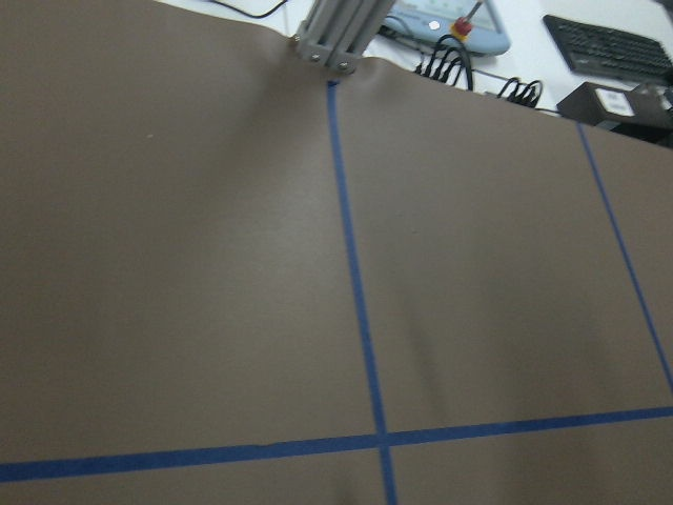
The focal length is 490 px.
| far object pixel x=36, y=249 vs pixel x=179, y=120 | pixel x=179, y=120 |
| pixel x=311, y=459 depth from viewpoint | 35 centimetres |
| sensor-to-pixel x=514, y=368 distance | 48 centimetres |
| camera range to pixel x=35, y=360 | 30 centimetres |
